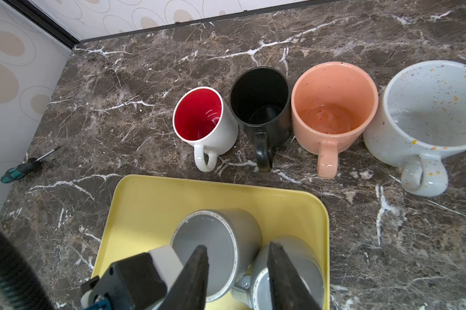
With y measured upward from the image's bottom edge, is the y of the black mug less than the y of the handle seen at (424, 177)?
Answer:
no
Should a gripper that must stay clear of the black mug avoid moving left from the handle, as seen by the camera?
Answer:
yes
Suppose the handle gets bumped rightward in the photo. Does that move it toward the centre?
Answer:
no
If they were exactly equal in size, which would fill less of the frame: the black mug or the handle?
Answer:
the black mug
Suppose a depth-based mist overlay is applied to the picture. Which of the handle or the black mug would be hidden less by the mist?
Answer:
the handle
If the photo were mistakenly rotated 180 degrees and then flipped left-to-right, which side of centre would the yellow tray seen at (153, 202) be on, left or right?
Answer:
left
